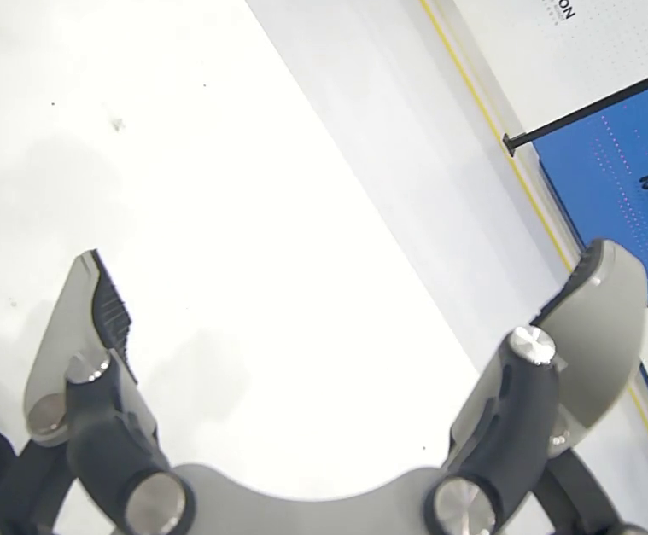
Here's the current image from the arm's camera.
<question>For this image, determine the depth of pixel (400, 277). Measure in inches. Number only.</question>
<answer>15.8</answer>
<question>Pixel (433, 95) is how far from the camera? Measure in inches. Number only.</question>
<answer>80.8</answer>
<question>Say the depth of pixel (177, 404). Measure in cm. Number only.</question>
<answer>22.8</answer>
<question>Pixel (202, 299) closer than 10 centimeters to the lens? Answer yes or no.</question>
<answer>no</answer>
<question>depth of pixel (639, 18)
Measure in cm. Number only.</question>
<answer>196.2</answer>
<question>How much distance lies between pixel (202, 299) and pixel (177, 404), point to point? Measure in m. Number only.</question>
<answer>0.060</answer>
